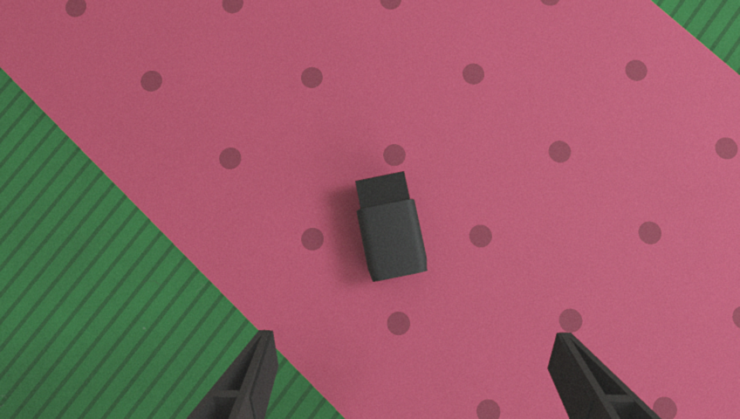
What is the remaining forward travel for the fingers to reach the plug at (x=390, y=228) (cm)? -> 6.9 cm more.
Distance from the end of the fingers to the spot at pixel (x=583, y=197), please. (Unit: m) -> Looks like 0.129 m.
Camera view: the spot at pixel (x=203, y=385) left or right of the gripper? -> The spot at pixel (x=203, y=385)? left.
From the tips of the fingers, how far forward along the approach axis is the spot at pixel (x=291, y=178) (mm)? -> Roughly 96 mm ahead of the tips.
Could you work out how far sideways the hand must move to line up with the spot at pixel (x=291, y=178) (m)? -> 0.055 m to the left.
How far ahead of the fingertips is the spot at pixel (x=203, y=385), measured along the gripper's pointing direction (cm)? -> 4.1 cm from the fingertips.
